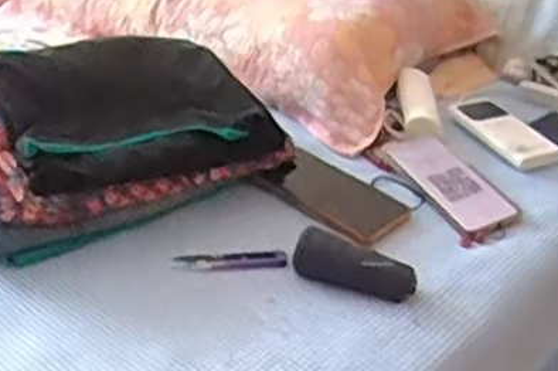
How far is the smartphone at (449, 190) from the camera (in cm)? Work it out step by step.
Edges: (393, 140), (493, 230)
Real span parallel to the image plane ≈ 14.6 cm
Apparent span = √((493 - 393)² + (230 - 140)²) = 135 px
Focal length ≈ 820 px
Distance from the camera = focal length × real span / apparent span = 820 × 14.6 / 135 = 88.7 cm
